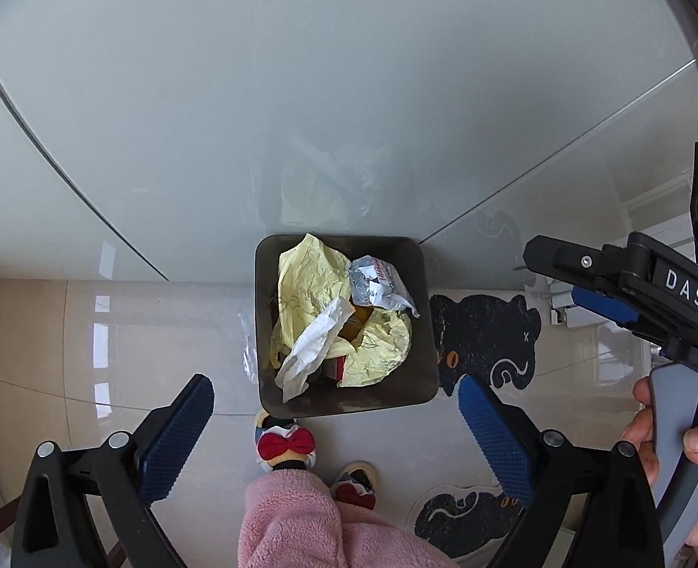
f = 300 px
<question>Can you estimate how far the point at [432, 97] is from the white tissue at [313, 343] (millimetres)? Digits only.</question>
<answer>252</answer>
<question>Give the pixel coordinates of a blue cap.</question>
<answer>No blue cap in view.</answer>
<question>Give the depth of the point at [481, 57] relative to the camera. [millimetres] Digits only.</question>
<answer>107</answer>
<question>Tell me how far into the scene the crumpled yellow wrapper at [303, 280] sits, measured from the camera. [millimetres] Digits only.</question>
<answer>348</answer>
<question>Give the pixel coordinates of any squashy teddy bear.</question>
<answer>Not in frame.</answer>
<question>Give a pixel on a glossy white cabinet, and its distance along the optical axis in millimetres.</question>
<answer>[289, 98], 141 millimeters</answer>
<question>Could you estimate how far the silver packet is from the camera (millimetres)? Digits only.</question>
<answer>329</answer>
